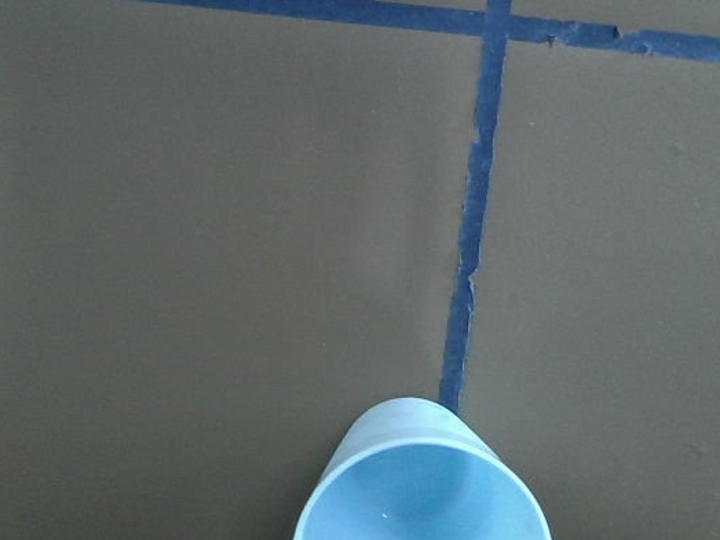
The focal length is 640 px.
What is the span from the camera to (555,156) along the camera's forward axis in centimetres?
25.7

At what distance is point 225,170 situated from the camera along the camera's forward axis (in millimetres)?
260

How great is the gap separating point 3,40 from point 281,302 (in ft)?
0.51

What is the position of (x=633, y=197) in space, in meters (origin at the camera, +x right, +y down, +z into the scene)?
(0.111, -0.029, 0.258)

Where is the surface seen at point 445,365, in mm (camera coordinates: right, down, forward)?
(35, 40, 264)

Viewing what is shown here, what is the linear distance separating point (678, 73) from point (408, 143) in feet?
0.36

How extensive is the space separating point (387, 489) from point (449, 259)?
0.10m

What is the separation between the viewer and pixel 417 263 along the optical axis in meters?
0.26

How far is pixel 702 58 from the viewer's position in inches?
9.96

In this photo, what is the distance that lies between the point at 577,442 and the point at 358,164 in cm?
14.7

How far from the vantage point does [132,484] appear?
270mm

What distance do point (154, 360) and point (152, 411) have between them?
0.85 inches

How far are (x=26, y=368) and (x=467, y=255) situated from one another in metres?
0.19

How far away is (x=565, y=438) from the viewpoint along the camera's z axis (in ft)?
0.87

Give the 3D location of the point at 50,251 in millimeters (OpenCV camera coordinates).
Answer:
(-128, -8, 263)

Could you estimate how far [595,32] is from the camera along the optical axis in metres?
0.25

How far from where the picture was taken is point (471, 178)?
0.26m

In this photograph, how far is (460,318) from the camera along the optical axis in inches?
10.34
